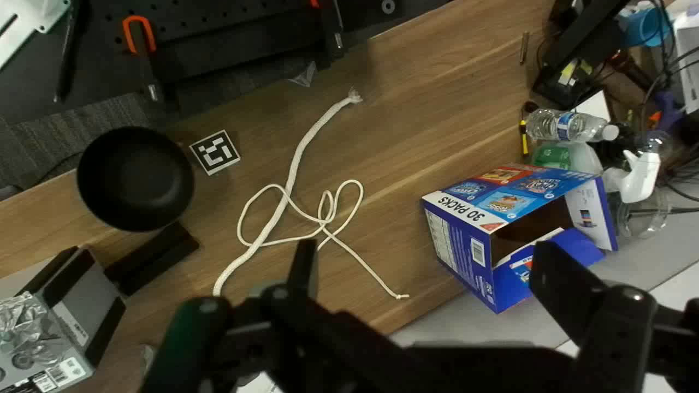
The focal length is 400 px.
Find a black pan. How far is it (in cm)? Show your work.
Pixel: (134, 170)
Edge pixels: (135, 127), (135, 231)
Span in pixels = 231 - 127 = 104 px
Physical span ≈ 17.6 cm
Depth = focal length * physical span / span in pixels = 400 * 17.6 / 104 = 67.7 cm
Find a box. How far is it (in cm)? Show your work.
Pixel: (513, 208)
Edge pixels: (441, 261), (606, 199)
Span in pixels = sqrt((606 - 441)^2 + (261 - 199)^2) = 176 px
Physical span ≈ 33.2 cm
Depth = focal length * physical span / span in pixels = 400 * 33.2 / 176 = 75.5 cm
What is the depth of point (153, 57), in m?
0.502
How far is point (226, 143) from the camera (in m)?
0.728
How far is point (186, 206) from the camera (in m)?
0.695
